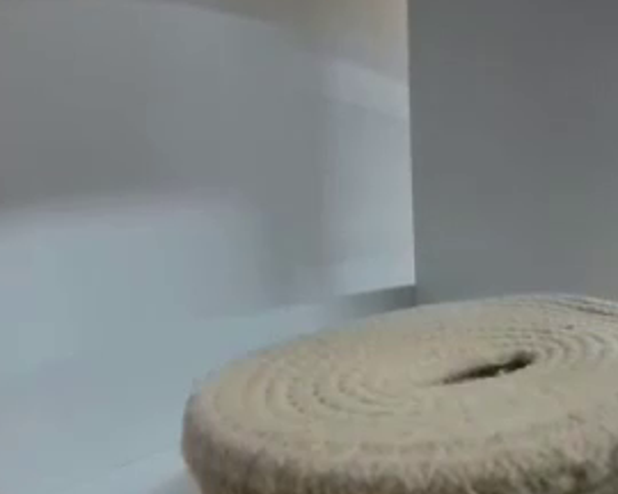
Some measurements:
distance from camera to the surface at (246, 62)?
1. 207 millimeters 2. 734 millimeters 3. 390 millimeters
3
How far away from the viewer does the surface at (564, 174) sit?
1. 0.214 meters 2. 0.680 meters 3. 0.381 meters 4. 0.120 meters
1
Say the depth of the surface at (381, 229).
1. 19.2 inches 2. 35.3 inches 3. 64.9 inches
1
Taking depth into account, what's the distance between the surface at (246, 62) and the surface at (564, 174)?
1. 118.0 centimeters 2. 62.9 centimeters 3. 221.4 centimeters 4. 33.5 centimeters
4
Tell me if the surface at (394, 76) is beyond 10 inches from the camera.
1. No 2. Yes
2
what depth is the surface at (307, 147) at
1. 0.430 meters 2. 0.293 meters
1
